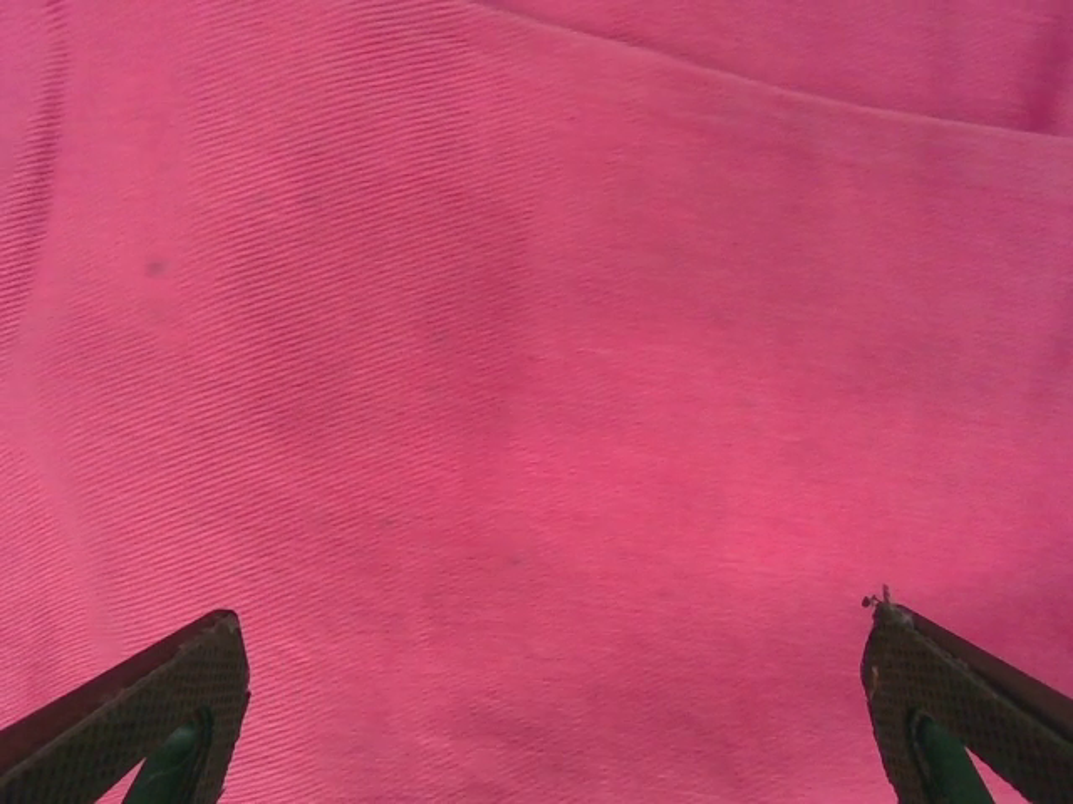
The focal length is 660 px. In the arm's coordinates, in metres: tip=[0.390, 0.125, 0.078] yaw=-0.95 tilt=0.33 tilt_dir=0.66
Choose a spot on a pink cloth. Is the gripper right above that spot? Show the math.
Pink cloth: at (533, 359)
Where the gripper would land: (557, 510)
Gap right in the picture ≈ -0.006 m
Gap up in the picture ≈ 0.038 m
Picture right, in the arm's axes = (cos(yaw), sin(yaw)) = (cos(-0.95), sin(-0.95)) = (0.582, -0.813)
Picture up, in the arm's axes = (-sin(yaw), cos(yaw)) = (0.813, 0.582)
Move = gap right * picture right + gap up * picture up = -0.006 * (0.582, -0.813) + 0.038 * (0.813, 0.582) = (0.027, 0.027) m
New position = tip + move = (0.390, 0.125) + (0.027, 0.027) = (0.417, 0.152) m
Length of the move = sqrt(0.027^2 + 0.027^2) = 0.038 m
Lined up (within 0.02 m)? 0.038 >= 0.02, so no
